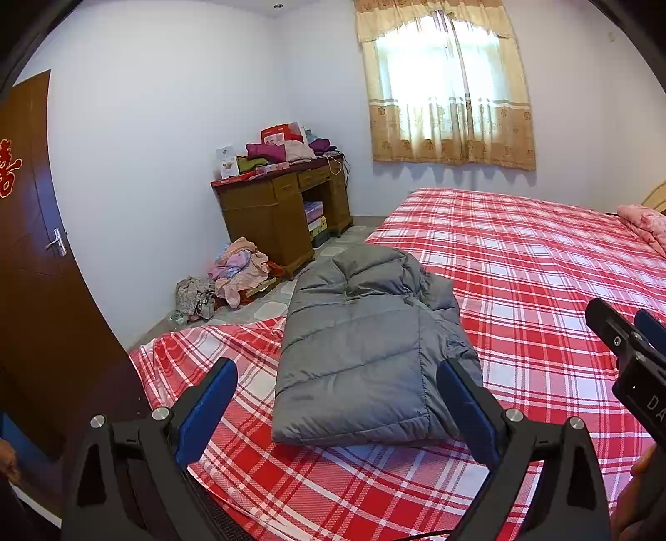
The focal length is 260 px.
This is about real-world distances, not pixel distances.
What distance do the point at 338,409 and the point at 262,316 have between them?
132.0 cm

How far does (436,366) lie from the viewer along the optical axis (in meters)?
0.27

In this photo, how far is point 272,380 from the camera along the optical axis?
0.35 m

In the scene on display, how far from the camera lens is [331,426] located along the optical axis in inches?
9.23

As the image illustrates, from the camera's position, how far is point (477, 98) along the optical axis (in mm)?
1369

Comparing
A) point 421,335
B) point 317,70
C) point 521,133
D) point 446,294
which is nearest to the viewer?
point 421,335

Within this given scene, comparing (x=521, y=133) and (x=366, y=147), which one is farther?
(x=366, y=147)

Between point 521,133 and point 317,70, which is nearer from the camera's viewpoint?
point 521,133

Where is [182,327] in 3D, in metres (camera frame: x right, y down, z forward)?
(-1.012, 0.269, 1.473)

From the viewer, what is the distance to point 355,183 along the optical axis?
233.8cm

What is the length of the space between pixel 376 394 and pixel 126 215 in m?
1.65

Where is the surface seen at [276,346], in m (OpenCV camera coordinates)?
(-0.096, 0.097, 0.405)

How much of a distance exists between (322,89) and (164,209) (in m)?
1.79

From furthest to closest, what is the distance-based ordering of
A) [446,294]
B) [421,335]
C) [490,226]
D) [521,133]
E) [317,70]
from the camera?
1. [317,70]
2. [521,133]
3. [490,226]
4. [446,294]
5. [421,335]

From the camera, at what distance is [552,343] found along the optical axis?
1.090 feet

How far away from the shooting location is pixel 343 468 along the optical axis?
23.4 cm

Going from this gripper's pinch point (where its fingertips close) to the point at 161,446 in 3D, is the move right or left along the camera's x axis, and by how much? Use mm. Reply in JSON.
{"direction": "left", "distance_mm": 50}

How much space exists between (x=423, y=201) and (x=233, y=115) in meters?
1.65

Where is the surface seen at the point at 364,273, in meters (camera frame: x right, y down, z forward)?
(0.047, -0.023, 0.425)

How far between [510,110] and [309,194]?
1.88 metres

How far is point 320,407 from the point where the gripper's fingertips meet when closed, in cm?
15.0

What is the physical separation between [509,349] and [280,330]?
41.3 centimetres

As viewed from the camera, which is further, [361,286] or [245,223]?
[245,223]

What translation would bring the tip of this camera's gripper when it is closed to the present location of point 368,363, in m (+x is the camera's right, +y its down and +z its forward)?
(0.037, 0.052, 0.151)

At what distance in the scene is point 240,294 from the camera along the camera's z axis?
160.7cm

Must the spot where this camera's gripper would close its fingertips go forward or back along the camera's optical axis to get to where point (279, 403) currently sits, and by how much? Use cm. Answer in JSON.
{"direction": "forward", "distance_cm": 13.9}

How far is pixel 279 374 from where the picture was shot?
0.31 metres
